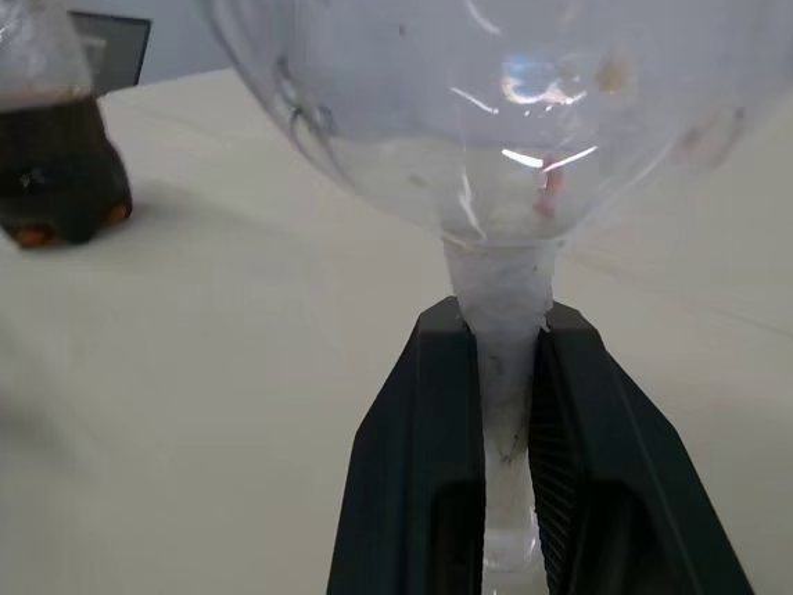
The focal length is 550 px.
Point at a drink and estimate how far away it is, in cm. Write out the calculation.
Position in the image: (63, 175)
Edges: (59, 92), (67, 242)
Size in the image = √((67 - 59)² + (242 - 92)²) = 150 px
Actual size ≈ 7.0 cm
Depth = focal length × actual size / size in the image = 550 × 7.0 / 150 = 25.7 cm
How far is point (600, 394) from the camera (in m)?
0.07
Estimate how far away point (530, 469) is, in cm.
8.0
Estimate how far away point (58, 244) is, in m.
0.27
